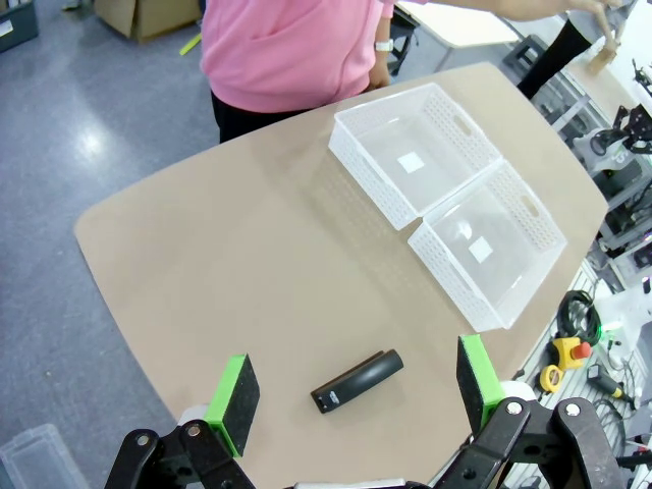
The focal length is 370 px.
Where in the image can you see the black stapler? <357, 380>
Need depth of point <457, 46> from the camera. Roughly 991 millimetres
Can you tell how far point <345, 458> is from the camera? Roughly 428 millimetres
